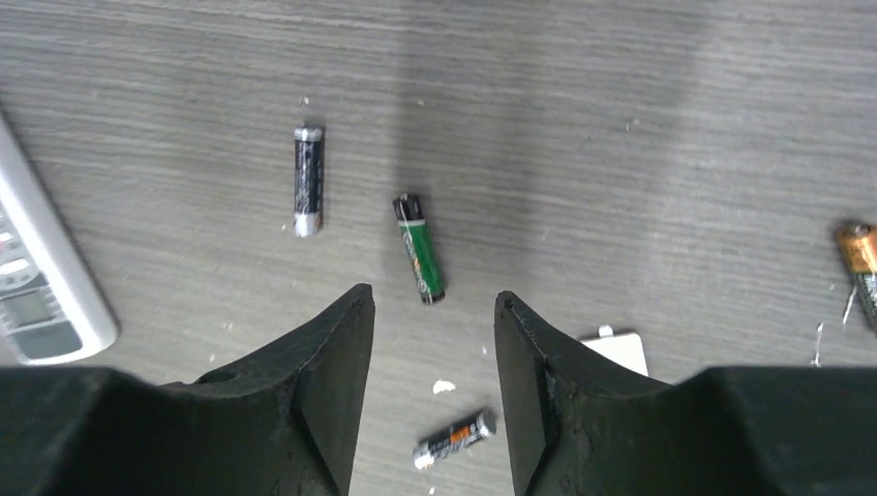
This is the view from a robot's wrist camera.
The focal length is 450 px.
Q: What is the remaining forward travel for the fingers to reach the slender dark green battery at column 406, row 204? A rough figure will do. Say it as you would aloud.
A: four centimetres
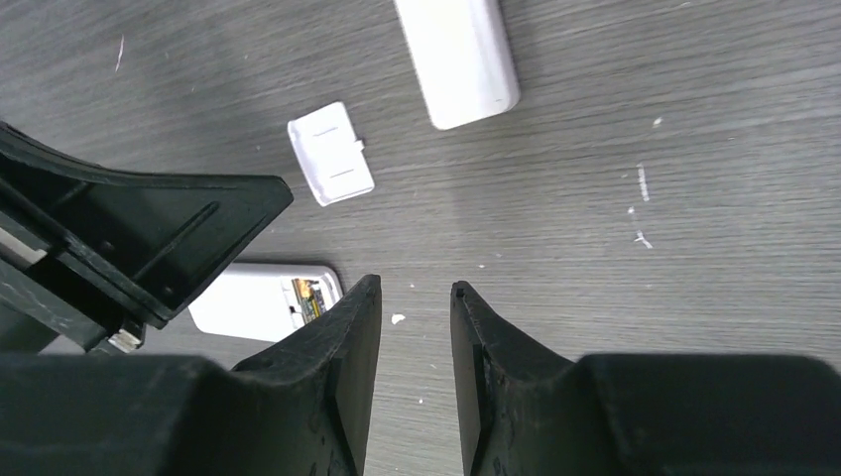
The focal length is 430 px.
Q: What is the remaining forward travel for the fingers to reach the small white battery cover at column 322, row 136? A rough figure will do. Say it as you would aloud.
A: eleven centimetres
